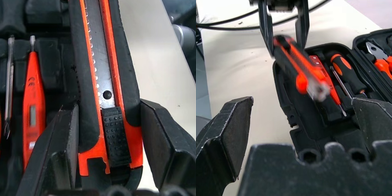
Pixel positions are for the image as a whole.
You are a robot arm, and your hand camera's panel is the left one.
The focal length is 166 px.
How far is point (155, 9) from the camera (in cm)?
22.3
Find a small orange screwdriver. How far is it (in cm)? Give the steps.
Position in the image: (33, 105)
Opposite edges: (23, 110), (45, 110)
Span in the image = 45 - 23 = 22 px
Actual span ≈ 1.8 cm
Distance = focal length · actual span / span in the image = 166 · 1.8 / 22 = 13.6 cm
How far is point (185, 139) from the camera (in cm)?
6.4
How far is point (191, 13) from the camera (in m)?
0.542
